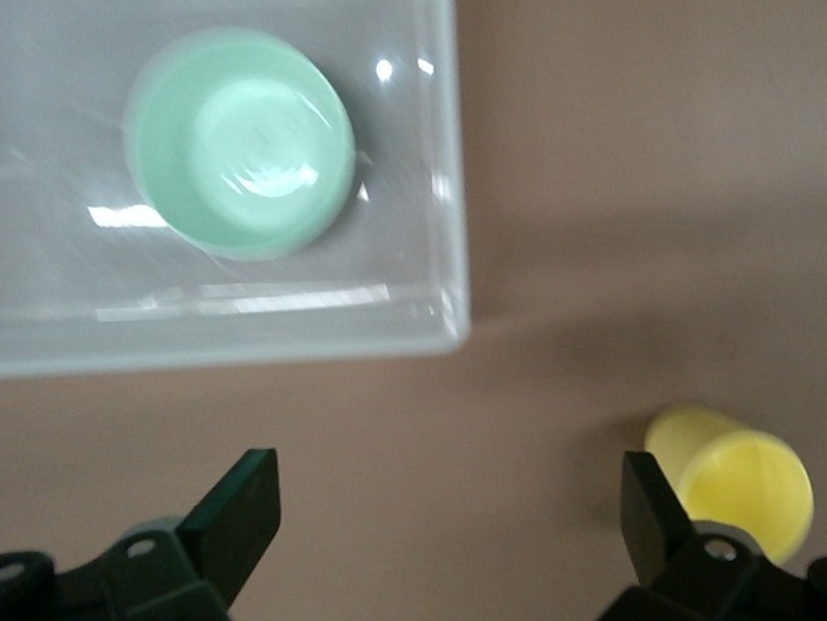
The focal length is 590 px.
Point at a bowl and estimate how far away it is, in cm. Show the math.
Pixel: (241, 142)
Edges: (159, 54), (322, 235)
Size in the image = sqrt((322 - 159)**2 + (235 - 54)**2) = 244 px
Actual size ~ 14.7 cm
Depth = focal length * actual size / size in the image = 590 * 14.7 / 244 = 35.5 cm
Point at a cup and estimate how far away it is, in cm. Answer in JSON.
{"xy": [731, 477], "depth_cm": 36.7}
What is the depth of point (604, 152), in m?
0.377
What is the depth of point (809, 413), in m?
0.400
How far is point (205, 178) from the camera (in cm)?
36.3
